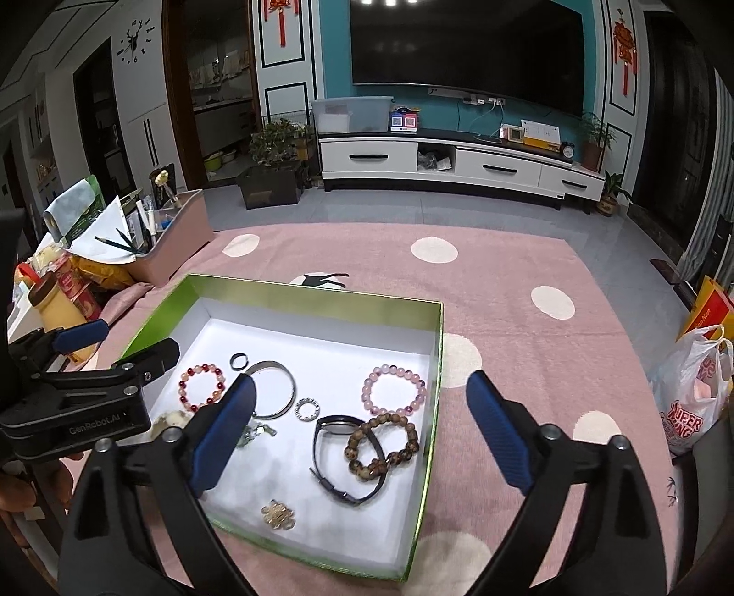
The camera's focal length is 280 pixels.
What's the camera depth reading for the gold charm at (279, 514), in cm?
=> It's about 15.3 cm away.
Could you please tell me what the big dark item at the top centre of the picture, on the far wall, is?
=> A television
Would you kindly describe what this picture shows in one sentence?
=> A black gripper with blue pads is held over an open green-edged box of bracelets, rings and other small accessories on a pink cloth with white dots, with a room and a long white cabinet behind it.
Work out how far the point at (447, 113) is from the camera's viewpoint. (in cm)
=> Estimated at 157.2 cm.
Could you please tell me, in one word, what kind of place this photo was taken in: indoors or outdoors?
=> Indoors
